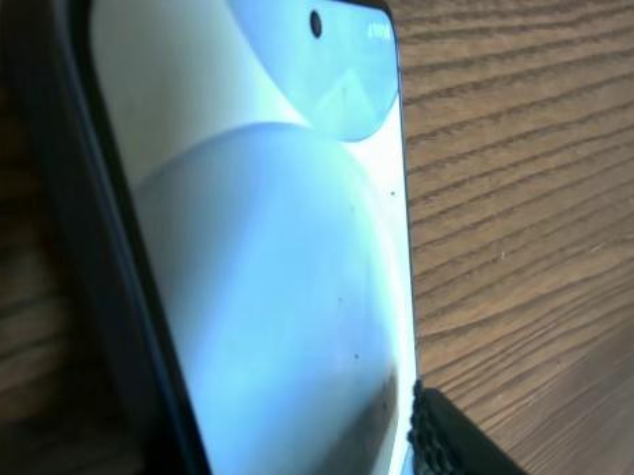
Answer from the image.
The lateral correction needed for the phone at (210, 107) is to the left.
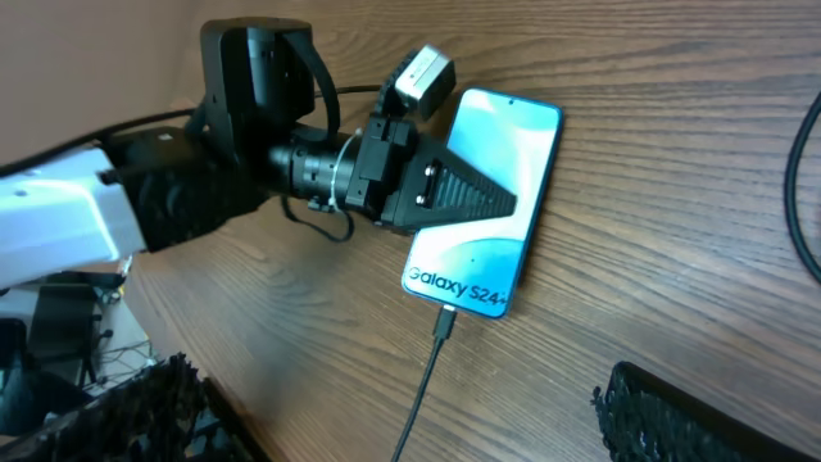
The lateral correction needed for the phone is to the right.
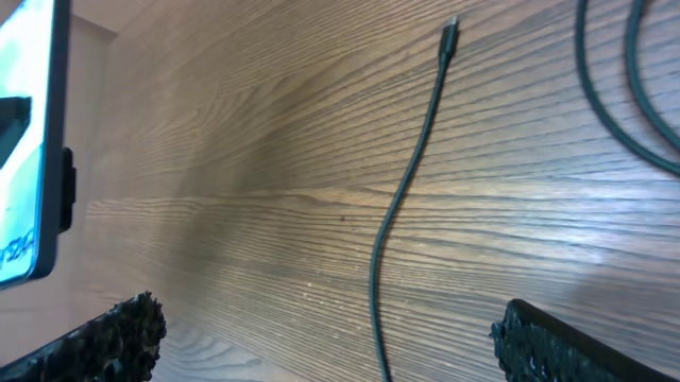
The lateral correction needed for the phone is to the left.
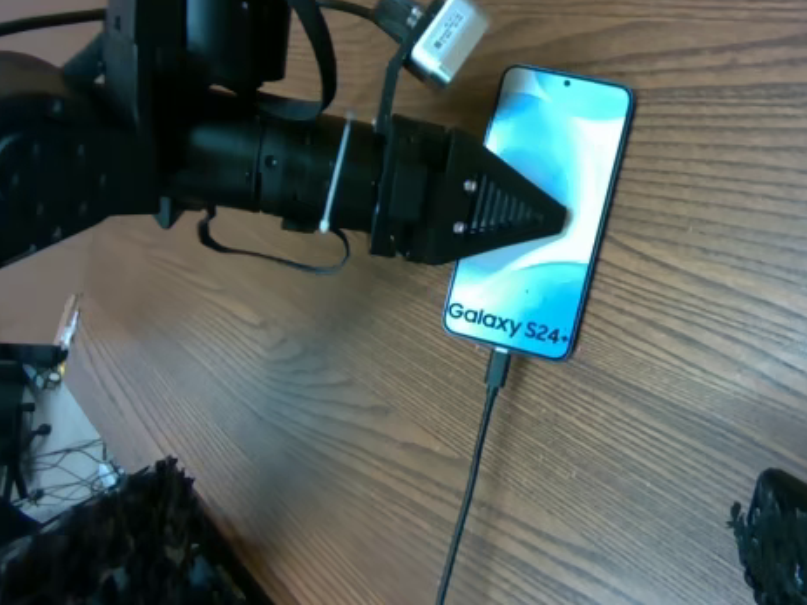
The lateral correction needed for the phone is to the right.
